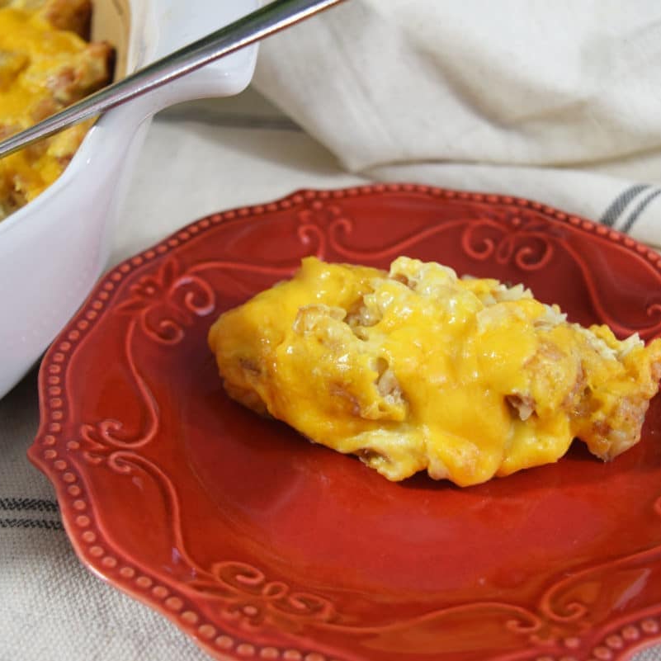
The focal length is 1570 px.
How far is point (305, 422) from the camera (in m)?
0.438
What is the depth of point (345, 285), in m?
0.454
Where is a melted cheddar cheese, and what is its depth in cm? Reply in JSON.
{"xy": [434, 372], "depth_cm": 42.6}
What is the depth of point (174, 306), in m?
0.490
